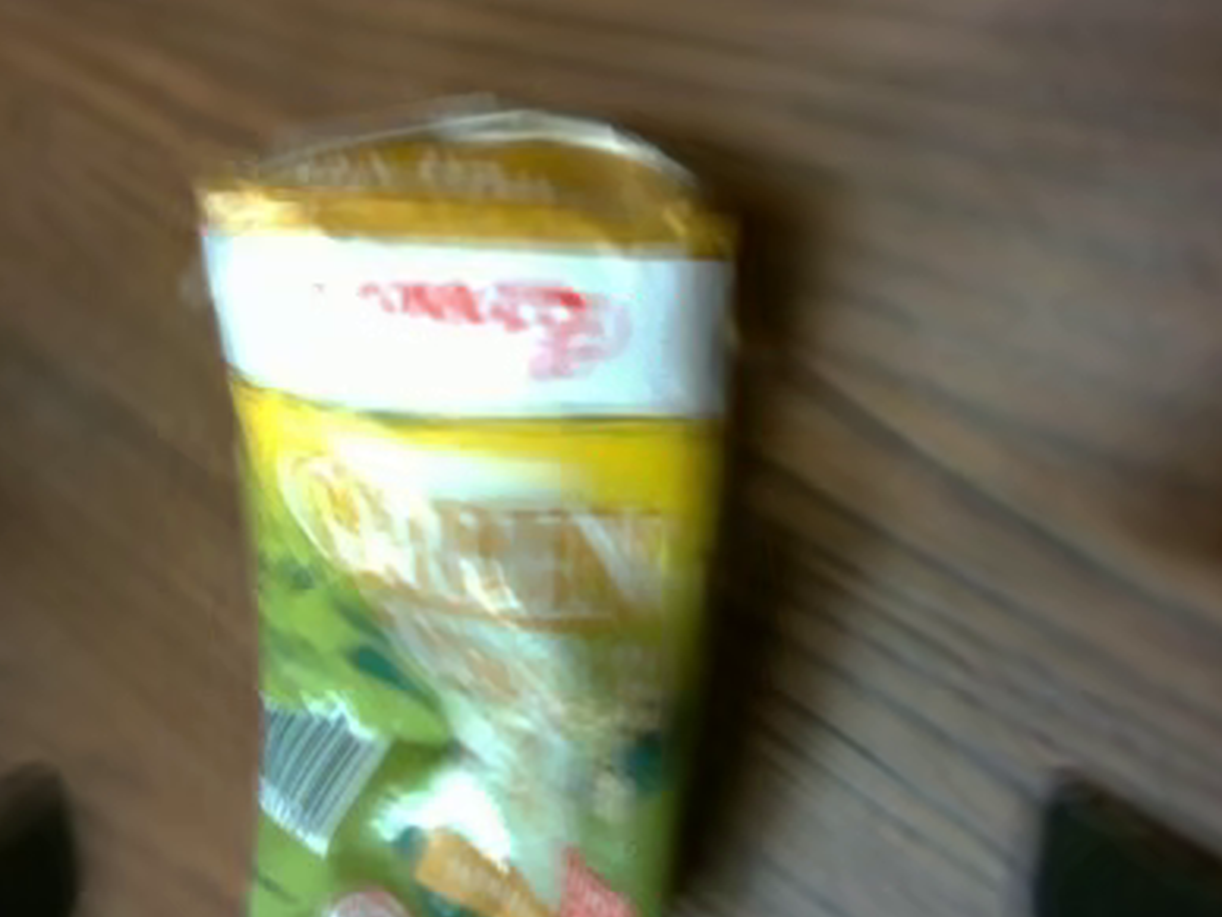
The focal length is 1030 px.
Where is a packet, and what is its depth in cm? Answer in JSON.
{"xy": [467, 263], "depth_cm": 10.4}
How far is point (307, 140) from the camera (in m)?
0.174
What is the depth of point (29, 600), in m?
0.260
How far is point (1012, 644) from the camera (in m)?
0.128
